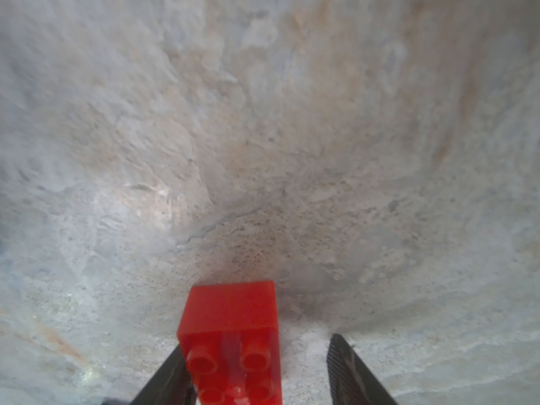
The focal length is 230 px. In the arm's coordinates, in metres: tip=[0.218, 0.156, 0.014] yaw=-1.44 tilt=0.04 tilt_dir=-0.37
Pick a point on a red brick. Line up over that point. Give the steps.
Red brick: at (231, 337)
Spot straight below the gripper: (264, 343)
Error right in the image ≈ -0.011 m
Error up in the image ≈ 0.022 m
Image right, in the arm's axes = (cos(yaw), sin(yaw)) = (cos(-1.44), sin(-1.44)) = (0.130, -0.991)
Image up, in the arm's axes = (-sin(yaw), cos(yaw)) = (0.991, 0.130)
Move = error right × image right + error up × image up = -0.011 × (0.130, -0.991) + 0.022 × (0.991, 0.130) = (0.020, 0.014) m
Goal = tip + move = (0.218, 0.156) + (0.020, 0.014) = (0.238, 0.170) m
Distance to move = √(0.020² + 0.014²) = 0.024 m
Lined up already (within 0.02 m)? 0.024 ≥ 0.02, so no
